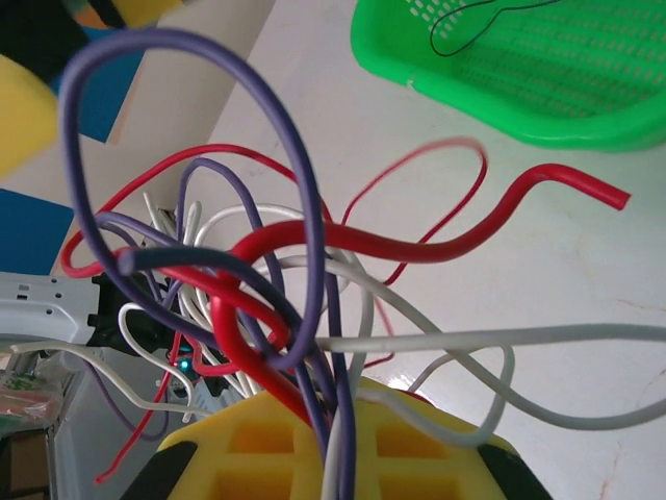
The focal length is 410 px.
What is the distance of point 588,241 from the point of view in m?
0.265

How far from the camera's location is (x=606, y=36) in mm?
282

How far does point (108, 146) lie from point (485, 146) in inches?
23.45

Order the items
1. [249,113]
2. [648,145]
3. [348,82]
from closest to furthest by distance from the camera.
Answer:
[648,145], [348,82], [249,113]

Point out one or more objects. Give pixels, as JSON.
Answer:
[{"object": "strands", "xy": [416, 252]}]

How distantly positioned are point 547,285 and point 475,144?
13.3 centimetres

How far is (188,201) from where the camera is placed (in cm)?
68.6

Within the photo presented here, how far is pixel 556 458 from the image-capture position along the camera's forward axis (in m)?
0.248

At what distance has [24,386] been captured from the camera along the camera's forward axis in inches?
32.64

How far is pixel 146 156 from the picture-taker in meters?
0.704

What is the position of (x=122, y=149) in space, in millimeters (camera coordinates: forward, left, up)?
(676, 347, 167)

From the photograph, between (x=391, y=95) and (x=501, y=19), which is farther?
(x=391, y=95)

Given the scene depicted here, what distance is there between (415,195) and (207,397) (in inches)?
13.91

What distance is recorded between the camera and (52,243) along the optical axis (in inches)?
26.75

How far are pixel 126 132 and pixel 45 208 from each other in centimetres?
17.7

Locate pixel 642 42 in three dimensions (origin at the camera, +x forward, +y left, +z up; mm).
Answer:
(266, -204, 136)

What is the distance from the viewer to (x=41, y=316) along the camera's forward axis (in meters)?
0.400

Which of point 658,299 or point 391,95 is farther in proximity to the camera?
point 391,95
